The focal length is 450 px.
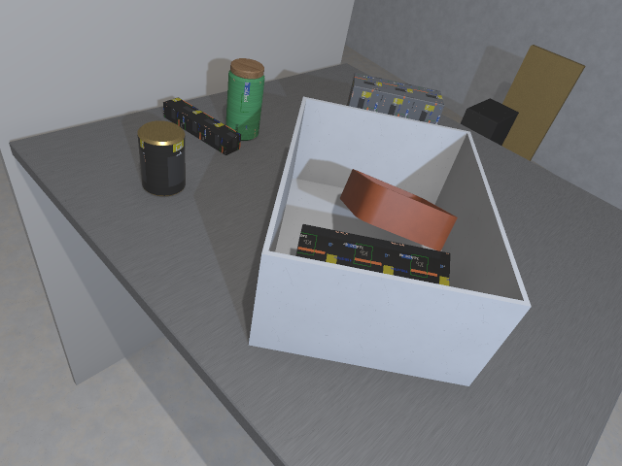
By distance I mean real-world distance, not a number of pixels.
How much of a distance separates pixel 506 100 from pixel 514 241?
2011 mm

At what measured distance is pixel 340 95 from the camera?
1221 millimetres

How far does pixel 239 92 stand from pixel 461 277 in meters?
0.541

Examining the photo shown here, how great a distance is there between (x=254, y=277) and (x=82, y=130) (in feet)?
1.631

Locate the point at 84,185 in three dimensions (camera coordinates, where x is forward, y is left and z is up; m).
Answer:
(0.772, 0.386, 0.080)

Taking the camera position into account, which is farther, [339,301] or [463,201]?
[463,201]

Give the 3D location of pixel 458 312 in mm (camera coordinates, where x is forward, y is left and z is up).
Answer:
(514, -167, -90)

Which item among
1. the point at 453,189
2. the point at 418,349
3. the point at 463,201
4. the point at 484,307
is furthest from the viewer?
the point at 453,189

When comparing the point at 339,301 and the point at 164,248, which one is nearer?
the point at 339,301

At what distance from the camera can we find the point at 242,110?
91.2cm

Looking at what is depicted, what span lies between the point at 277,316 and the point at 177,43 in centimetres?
72.1

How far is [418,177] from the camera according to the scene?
33.92 inches

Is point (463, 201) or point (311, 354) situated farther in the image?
point (463, 201)

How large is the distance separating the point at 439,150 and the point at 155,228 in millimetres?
511

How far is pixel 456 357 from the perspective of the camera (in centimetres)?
56.9

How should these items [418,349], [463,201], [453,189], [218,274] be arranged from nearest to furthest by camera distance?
[418,349], [218,274], [463,201], [453,189]

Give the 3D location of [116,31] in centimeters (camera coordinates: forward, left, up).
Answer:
(88.0, 37.8, 39.1)

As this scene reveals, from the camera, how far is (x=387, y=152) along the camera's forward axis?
0.834m

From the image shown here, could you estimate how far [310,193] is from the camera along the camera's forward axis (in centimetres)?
86.3

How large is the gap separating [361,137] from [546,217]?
44.6 cm

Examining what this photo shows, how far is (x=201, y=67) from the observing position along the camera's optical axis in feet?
3.508

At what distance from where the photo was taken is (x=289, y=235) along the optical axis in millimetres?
764

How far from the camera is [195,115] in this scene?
0.940 m
